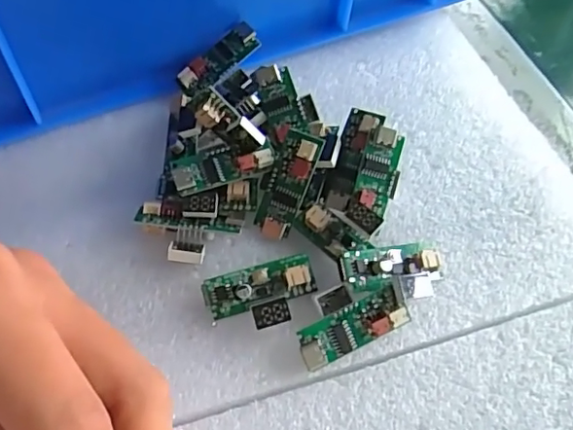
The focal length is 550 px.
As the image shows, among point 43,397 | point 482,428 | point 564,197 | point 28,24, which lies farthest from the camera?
point 564,197

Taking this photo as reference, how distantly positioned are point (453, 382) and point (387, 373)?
2.1cm

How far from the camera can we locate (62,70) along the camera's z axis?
0.730 ft

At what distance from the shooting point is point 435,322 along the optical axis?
0.630ft

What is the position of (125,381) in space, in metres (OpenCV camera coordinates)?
(-0.040, 0.041, 0.133)

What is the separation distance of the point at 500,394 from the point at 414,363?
2.8cm

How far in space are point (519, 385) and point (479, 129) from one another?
0.110 m

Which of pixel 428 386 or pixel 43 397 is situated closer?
pixel 43 397

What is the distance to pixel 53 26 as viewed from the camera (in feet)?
0.681

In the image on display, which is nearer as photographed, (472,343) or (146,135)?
(472,343)

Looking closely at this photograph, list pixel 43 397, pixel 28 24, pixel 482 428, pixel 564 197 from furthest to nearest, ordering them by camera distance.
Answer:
pixel 564 197
pixel 28 24
pixel 482 428
pixel 43 397

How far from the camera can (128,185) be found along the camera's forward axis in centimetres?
21.5

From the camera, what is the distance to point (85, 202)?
20.9cm

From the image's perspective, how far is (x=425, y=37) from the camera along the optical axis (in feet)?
0.884

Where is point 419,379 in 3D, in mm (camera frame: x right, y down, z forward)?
(43, 53, 181)

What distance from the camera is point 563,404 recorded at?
0.181m

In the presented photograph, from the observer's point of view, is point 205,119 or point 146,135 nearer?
point 205,119

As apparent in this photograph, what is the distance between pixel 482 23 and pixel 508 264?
0.187 m

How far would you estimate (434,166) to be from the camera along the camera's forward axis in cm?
23.1

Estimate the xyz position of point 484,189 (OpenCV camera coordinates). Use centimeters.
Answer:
(7.9, -1.0, 22.5)

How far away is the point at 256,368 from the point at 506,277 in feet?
0.317

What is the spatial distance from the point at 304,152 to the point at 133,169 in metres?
0.072

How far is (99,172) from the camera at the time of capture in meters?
0.216
